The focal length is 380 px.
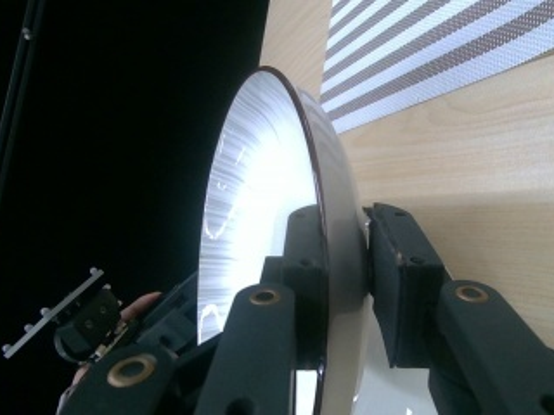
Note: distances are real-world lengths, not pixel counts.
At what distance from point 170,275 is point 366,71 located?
3.276 feet

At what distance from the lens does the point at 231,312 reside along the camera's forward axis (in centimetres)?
6.7

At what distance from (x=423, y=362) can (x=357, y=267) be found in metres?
0.025

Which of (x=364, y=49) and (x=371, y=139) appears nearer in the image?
(x=371, y=139)

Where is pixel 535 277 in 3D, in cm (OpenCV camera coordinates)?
(11.0, 3.0, 14.9)

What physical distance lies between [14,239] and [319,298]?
1.153m

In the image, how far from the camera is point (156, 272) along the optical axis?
1.158 meters

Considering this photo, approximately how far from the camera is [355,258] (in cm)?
8.9

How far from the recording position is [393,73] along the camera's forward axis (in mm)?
260

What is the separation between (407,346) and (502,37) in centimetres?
18.1

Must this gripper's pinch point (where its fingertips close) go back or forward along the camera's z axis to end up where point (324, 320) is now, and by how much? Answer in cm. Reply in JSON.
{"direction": "back", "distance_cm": 3.5}

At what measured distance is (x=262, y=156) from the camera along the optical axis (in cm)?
21.4

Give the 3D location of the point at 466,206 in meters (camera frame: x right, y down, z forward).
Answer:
(0.098, 0.000, 0.187)

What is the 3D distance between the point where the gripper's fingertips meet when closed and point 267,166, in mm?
110

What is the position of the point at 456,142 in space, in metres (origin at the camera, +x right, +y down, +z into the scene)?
(0.099, -0.036, 0.199)

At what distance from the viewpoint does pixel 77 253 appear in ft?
3.520

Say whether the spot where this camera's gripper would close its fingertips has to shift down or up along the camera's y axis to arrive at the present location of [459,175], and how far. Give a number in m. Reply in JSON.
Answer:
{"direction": "up", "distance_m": 0.024}

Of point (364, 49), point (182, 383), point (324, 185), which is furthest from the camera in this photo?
point (364, 49)

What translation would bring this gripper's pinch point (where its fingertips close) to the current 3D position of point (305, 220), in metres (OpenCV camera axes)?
(-0.012, -0.003, -0.015)

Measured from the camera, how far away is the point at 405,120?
241mm

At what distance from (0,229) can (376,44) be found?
1.061 m

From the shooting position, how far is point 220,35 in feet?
4.085

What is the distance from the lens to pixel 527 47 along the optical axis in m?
0.167

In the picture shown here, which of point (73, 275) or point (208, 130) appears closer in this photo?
point (73, 275)

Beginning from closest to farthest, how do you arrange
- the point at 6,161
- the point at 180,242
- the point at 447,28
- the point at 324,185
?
the point at 324,185
the point at 447,28
the point at 6,161
the point at 180,242

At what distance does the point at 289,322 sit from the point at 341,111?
0.279 meters
